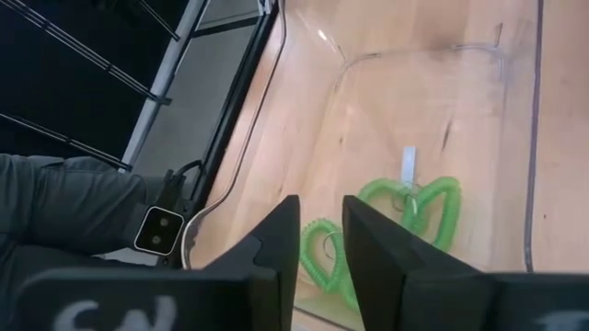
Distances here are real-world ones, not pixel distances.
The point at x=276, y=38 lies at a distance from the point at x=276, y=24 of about 0.03 metres.
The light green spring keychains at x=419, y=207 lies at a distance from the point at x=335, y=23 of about 0.24 metres.
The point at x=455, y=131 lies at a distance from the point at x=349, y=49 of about 0.15 metres.
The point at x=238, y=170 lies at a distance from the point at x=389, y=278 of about 0.28 metres.
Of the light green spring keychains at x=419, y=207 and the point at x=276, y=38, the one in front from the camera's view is the light green spring keychains at x=419, y=207.
